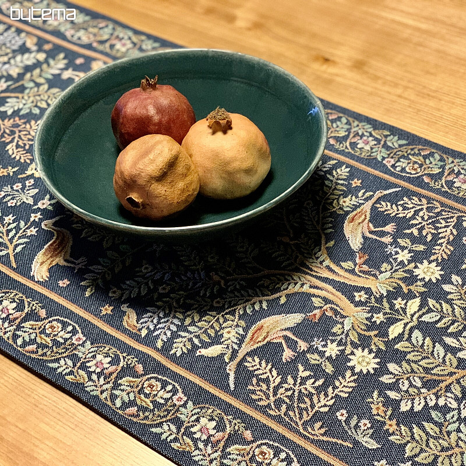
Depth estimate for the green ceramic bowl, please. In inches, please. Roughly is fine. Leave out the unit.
33
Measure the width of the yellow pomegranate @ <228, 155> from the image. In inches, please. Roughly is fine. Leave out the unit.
3
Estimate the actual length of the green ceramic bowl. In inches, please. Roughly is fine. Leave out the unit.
11
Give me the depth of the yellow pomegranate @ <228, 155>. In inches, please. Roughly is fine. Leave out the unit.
28
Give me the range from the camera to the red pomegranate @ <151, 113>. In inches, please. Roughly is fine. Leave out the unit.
30
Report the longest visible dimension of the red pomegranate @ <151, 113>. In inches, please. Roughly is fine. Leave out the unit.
3
